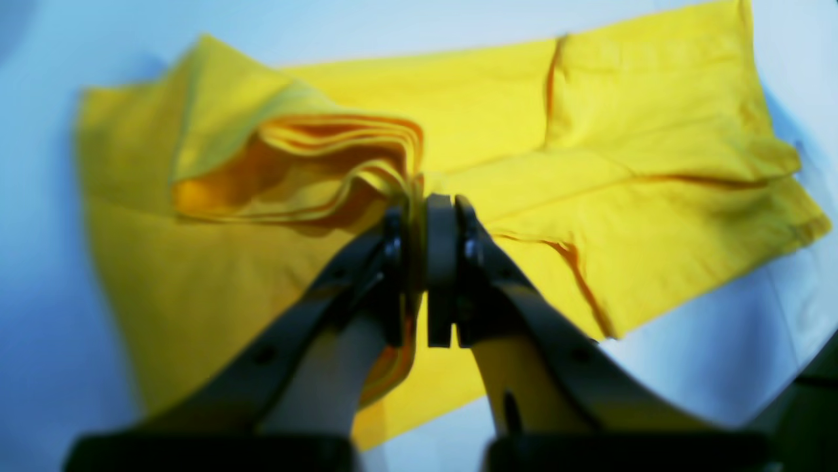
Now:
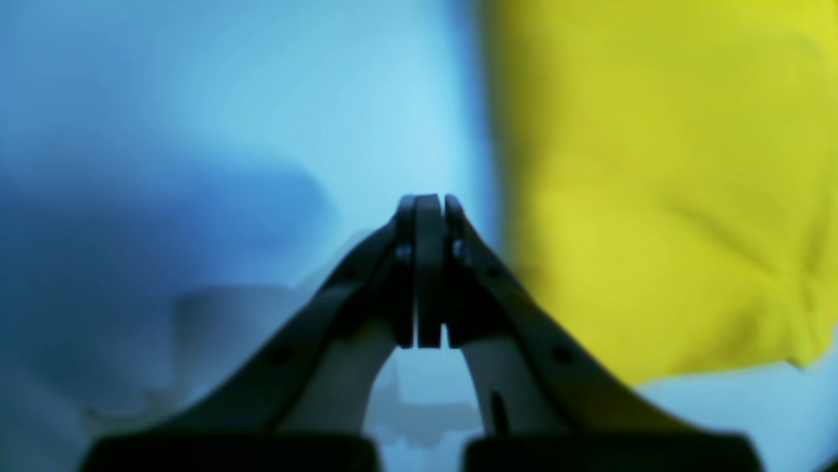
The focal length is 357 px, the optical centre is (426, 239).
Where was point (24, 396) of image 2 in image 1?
out of view
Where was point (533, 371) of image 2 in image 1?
on the gripper
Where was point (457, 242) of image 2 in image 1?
on the gripper
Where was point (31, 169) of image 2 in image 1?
out of view
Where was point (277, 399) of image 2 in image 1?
on the gripper
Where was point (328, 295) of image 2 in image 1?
on the gripper
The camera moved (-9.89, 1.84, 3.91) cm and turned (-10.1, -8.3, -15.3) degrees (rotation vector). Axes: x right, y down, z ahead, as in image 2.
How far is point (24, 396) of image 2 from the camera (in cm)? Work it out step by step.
In image 1: out of view, so can't triangulate
Estimated depth: about 14.7 cm
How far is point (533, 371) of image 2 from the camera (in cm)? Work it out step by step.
In image 1: it moves with the camera, so can't triangulate
Estimated depth: about 6.1 cm
